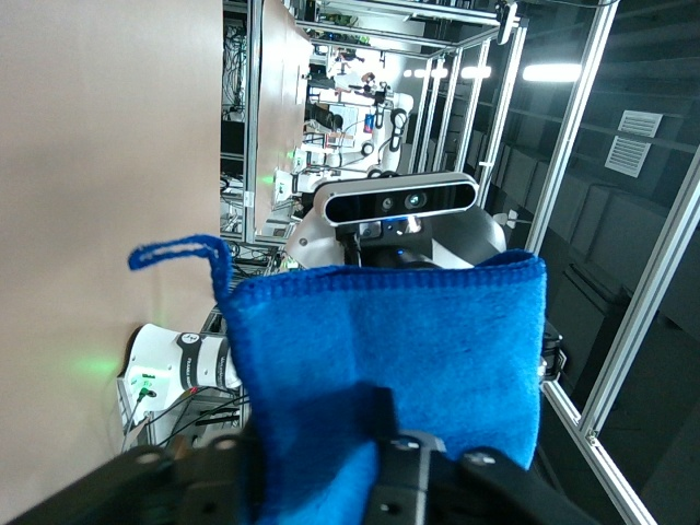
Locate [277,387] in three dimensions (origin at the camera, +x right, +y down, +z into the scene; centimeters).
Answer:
(-2.1, 3.4, 11.8)

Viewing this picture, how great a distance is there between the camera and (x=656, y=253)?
2.918 feet

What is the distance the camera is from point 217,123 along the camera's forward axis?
1.38 meters

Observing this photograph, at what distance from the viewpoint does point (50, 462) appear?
0.67 m

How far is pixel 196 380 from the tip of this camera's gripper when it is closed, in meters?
0.86

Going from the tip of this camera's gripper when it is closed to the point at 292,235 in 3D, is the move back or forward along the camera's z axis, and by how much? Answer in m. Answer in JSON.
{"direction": "forward", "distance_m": 0.103}

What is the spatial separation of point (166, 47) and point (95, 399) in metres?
0.75

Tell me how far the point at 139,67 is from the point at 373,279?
91.1 centimetres

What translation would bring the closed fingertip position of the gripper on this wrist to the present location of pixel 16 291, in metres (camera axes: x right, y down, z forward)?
(-0.434, -0.030, 0.390)

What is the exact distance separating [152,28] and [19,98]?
43.2 centimetres

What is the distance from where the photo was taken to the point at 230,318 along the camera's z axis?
0.11m

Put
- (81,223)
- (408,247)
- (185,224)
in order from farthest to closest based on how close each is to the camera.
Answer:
(185,224), (81,223), (408,247)

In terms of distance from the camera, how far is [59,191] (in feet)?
2.04

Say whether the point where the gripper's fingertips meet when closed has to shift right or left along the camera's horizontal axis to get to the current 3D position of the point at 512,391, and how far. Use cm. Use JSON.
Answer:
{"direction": "right", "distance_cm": 6.1}

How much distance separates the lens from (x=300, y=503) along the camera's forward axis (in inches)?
4.67

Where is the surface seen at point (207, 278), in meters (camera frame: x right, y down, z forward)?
(-0.499, 0.038, 1.447)

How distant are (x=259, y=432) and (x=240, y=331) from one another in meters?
0.03

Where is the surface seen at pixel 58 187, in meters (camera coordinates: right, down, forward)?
(-0.433, -0.117, 0.617)

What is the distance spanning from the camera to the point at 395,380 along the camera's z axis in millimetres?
127

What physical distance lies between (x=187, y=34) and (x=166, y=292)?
0.65 m

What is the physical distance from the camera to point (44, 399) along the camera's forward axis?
635 mm

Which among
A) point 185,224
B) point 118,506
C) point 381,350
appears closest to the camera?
point 118,506

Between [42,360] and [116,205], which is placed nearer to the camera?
[42,360]

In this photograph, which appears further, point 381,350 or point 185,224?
point 185,224

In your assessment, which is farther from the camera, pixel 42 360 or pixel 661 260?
pixel 661 260

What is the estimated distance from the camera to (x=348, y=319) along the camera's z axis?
0.12 meters
